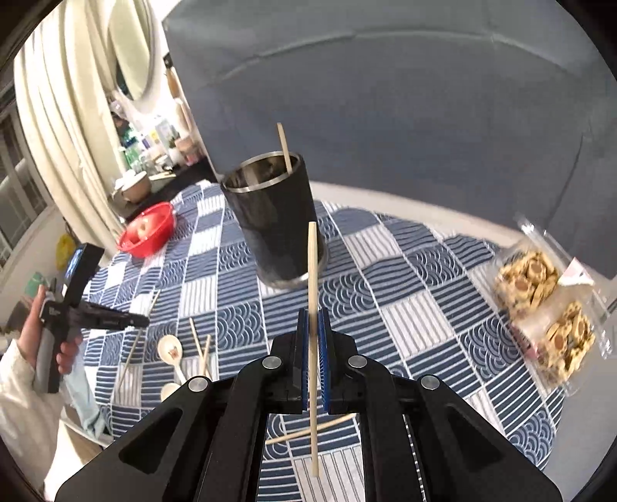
Which vertical rule-of-thirds line is the red basket at <146, 234> nearer to: right or left? Answer: left
If the image centre were the origin and the x-axis pointed left, would the red basket at <146, 234>'s x value be negative or positive? Answer: positive
